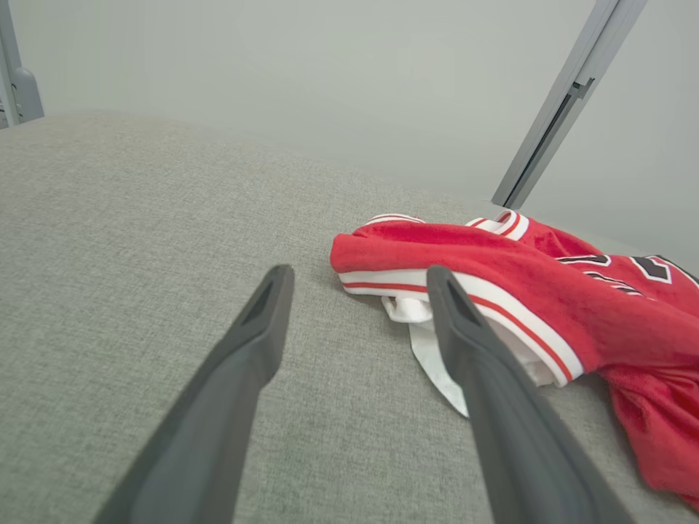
What is the depth value of the spot at pixel (x=6, y=81)? Write numbers in words. -> seventy-two centimetres
Would you say the spot at pixel (x=174, y=160) or the spot at pixel (x=159, y=77) is farther from the camera? -> the spot at pixel (x=159, y=77)
Taking depth into account, what's the distance between the spot at pixel (x=159, y=77) and the spot at pixel (x=6, y=81)? Write numbers in words. -> thirty-seven centimetres
